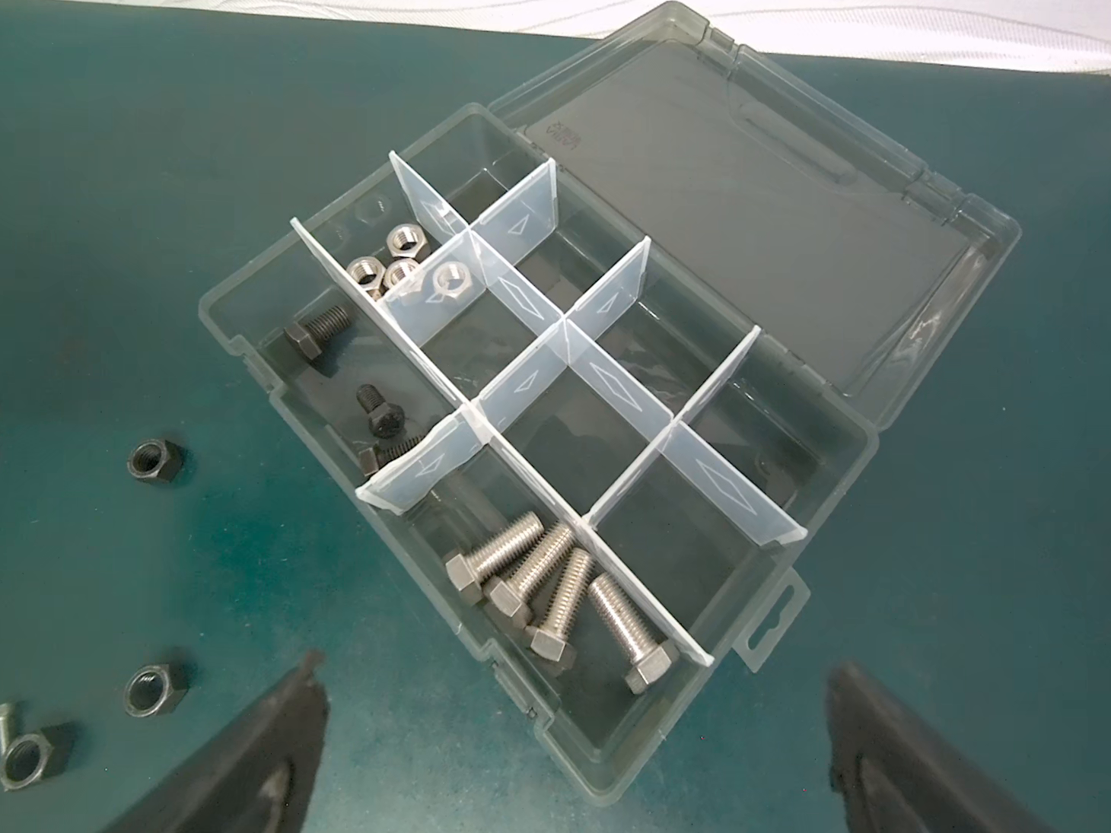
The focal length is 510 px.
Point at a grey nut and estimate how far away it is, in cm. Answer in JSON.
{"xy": [157, 686], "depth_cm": 24.8}
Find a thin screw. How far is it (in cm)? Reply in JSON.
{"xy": [0, 714], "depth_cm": 24.4}
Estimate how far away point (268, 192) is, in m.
0.365
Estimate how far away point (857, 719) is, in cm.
8.5
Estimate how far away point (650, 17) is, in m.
0.414
